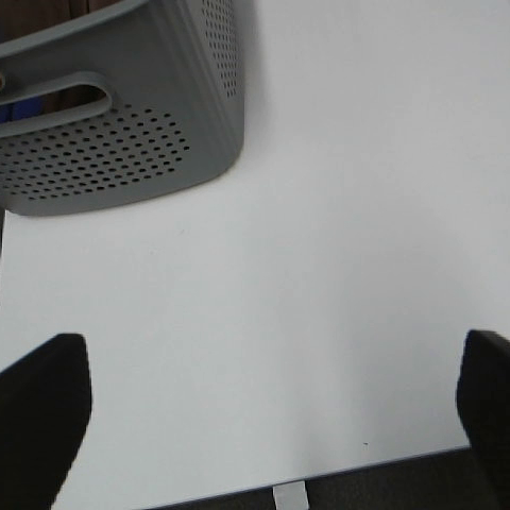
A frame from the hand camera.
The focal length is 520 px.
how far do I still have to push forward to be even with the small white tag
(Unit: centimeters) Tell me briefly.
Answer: 16.3 cm.
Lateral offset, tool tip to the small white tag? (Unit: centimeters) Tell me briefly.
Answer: 1.2 cm to the right, approximately.
